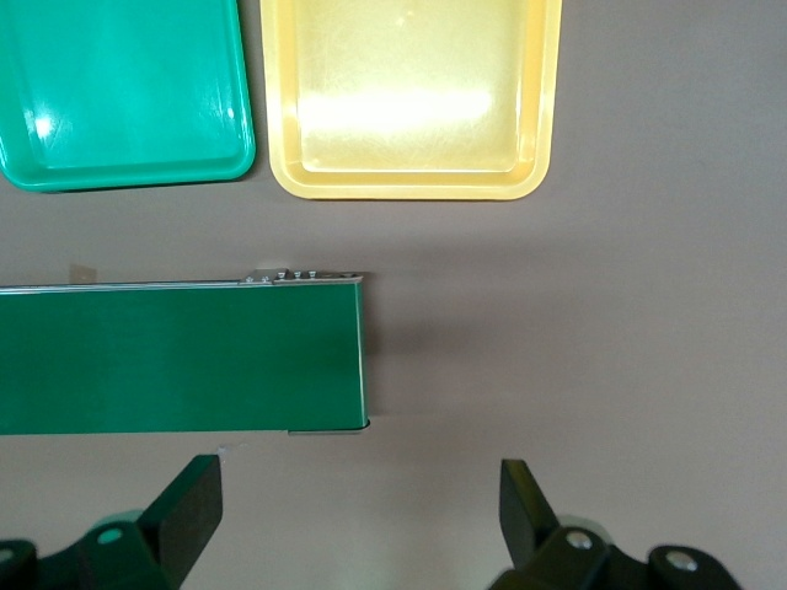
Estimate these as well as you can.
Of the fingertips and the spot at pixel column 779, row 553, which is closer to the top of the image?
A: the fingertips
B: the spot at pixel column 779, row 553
A
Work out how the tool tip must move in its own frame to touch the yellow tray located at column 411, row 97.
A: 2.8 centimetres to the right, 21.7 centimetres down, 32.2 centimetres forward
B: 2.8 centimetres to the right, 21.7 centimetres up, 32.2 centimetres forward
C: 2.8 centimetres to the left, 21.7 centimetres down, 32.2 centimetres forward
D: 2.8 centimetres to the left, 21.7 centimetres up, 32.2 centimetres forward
B
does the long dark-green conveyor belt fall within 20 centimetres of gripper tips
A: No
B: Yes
A
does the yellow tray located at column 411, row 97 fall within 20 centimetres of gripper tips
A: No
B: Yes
A
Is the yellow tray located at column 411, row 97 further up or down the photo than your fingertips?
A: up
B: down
A
